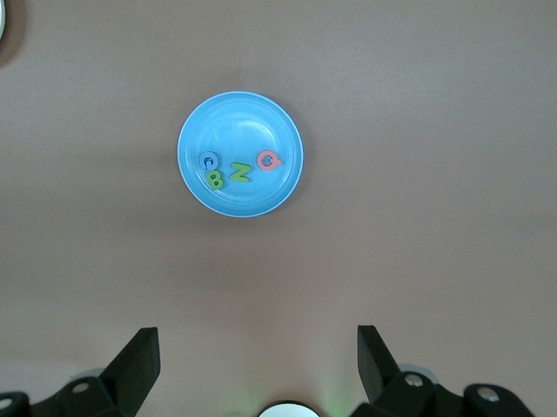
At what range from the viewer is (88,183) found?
57.8 cm

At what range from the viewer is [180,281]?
0.622 metres

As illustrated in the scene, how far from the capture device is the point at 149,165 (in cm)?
56.4

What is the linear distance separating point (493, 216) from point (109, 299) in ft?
2.324

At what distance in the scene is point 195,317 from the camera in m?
0.642

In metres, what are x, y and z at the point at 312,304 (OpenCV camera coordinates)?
(0.060, 0.175, 0.621)

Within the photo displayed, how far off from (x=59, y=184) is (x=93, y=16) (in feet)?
0.920

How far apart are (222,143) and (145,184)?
6.03 inches

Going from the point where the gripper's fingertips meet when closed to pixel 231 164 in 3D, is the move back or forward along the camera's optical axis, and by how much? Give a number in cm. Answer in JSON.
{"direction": "forward", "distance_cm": 38.4}

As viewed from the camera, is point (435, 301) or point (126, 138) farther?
point (435, 301)

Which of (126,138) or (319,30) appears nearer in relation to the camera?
(319,30)

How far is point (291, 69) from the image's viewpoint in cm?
51.2

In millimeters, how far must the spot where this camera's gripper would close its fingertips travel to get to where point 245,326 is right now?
508

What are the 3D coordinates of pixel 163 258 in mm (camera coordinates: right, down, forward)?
(-213, 88, 611)

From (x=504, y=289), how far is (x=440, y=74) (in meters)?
0.392

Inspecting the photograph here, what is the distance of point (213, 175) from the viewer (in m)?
0.553

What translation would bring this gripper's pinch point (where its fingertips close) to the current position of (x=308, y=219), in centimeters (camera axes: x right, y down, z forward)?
(5.9, -4.4, 41.3)

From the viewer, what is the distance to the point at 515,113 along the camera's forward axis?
0.513 meters

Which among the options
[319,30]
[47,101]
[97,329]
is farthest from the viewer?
[97,329]

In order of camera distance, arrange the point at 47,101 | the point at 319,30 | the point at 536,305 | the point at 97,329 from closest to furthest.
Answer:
the point at 319,30 < the point at 47,101 < the point at 536,305 < the point at 97,329

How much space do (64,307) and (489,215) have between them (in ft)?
2.615

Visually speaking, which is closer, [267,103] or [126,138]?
[267,103]

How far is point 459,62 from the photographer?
49.7 cm

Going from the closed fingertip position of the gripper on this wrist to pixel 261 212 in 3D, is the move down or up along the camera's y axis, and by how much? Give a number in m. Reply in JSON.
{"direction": "up", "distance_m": 0.056}

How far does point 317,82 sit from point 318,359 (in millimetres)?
507

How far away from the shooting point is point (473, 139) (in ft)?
1.727

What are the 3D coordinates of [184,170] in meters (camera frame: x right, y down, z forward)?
(-0.154, -0.063, 0.537)
